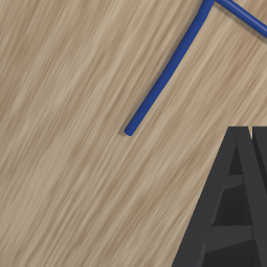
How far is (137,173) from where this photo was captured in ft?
0.843

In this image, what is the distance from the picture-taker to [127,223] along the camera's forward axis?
274 mm

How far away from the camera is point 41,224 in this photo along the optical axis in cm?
27.8

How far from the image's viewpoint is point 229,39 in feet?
0.710

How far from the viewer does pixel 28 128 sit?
9.81 inches
